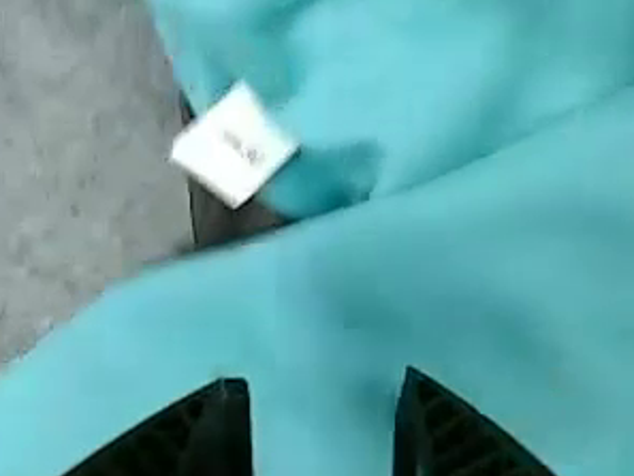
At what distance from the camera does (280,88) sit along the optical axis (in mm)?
159

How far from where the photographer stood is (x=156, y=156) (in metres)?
0.180

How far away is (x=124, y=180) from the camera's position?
18.0 centimetres

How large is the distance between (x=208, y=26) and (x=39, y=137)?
0.130 ft

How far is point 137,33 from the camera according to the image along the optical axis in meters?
0.168

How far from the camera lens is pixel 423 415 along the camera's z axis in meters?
0.121

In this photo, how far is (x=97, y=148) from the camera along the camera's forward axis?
0.175 metres

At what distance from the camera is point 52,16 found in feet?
0.532

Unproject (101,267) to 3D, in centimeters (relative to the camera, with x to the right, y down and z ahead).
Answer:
(-4.2, 0.6, 19.0)

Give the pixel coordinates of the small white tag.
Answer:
(235, 146)

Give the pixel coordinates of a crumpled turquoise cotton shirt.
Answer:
[524, 282]

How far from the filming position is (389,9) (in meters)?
0.155

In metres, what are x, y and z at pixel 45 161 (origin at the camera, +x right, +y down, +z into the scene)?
(-0.049, -0.014, 0.174)
